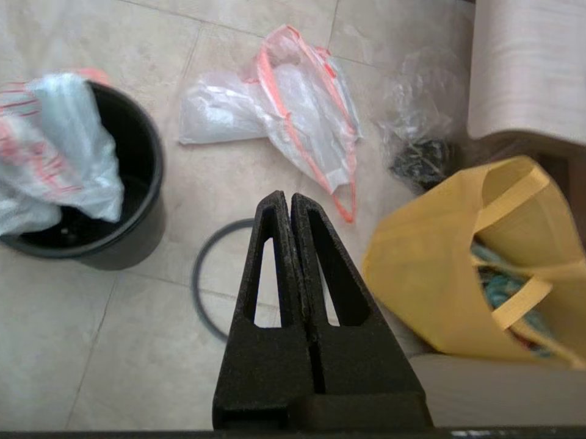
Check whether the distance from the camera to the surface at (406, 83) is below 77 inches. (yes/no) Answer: yes
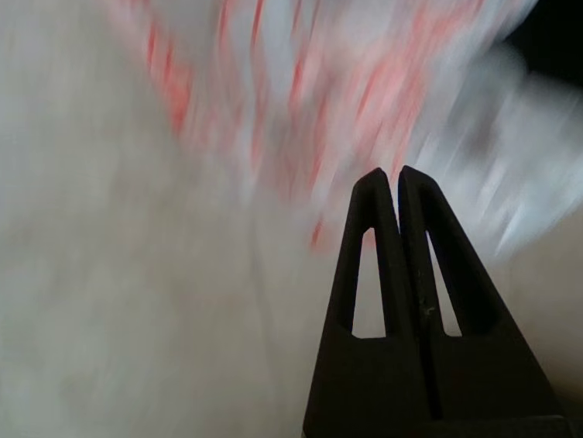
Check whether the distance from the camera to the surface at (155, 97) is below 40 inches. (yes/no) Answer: yes
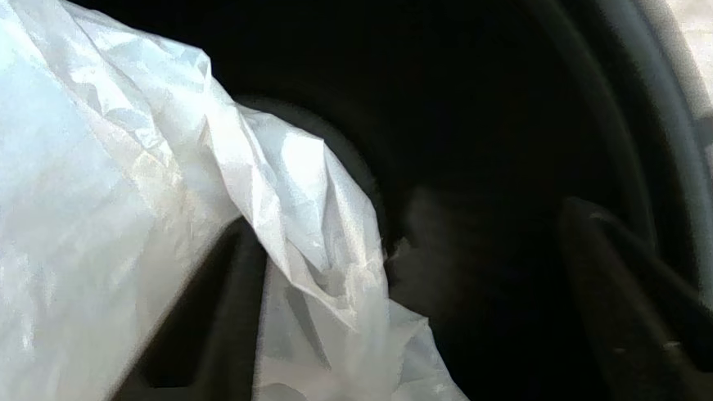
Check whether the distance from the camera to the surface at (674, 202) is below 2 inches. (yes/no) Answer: no
